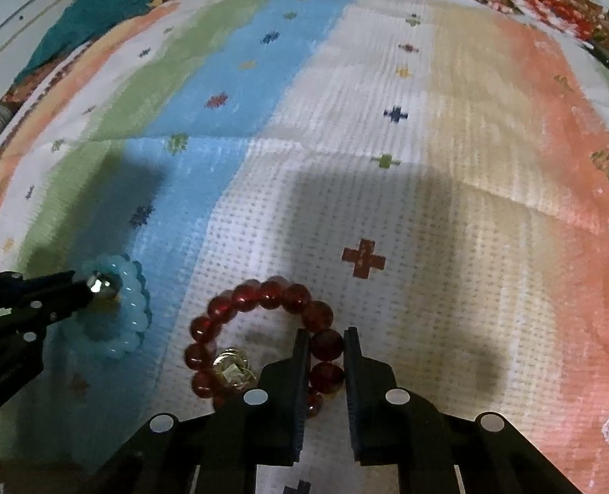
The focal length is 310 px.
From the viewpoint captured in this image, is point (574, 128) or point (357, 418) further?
point (574, 128)

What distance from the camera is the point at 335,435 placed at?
0.363 ft

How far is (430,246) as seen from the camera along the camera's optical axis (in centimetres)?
14.1

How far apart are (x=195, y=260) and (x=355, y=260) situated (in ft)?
0.27

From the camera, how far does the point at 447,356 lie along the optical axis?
11.8 cm

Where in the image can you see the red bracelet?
[253,298]

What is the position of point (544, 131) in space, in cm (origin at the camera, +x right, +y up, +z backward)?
(18.5, 9.6, -17.3)

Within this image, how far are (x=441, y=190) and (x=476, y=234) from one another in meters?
0.03

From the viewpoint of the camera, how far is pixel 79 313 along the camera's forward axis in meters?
0.15

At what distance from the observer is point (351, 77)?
213mm

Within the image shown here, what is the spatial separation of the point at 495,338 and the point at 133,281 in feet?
0.62

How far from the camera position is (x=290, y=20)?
11.21 inches

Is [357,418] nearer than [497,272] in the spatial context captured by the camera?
Yes

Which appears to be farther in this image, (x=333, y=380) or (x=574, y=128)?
(x=574, y=128)

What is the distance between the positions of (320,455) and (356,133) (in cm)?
17.8

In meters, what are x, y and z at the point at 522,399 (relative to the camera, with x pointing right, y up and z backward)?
(0.101, -0.071, -0.103)

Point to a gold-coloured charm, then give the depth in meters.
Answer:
(231, 365), 0.128 meters

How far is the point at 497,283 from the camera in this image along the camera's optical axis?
12.8 centimetres

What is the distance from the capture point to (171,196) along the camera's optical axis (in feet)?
0.59
